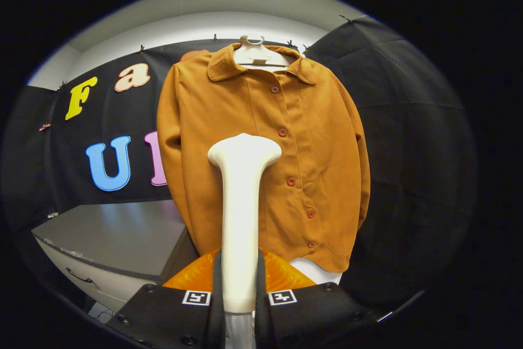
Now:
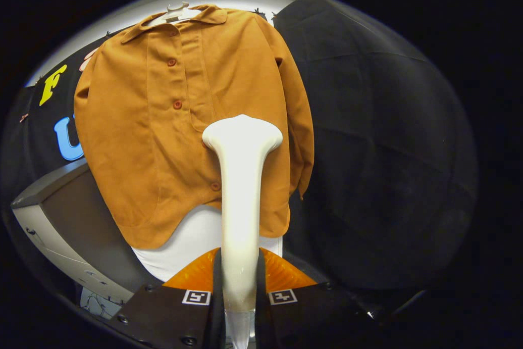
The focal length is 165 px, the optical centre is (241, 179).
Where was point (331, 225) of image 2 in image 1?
[361, 260]
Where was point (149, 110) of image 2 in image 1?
hidden
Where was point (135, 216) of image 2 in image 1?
hidden
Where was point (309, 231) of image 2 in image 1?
hidden
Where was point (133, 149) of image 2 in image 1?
hidden
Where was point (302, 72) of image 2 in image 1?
hidden
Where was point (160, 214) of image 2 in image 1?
hidden
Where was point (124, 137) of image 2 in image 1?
hidden
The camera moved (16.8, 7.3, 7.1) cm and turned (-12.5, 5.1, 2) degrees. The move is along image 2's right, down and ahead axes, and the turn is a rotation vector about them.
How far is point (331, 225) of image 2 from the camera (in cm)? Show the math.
In image 1: (361, 260)
Lens distortion: too large to triangulate
Depth ≈ 69.7 cm
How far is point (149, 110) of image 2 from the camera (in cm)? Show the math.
In image 1: hidden, so can't triangulate
Depth ≈ 22.1 cm
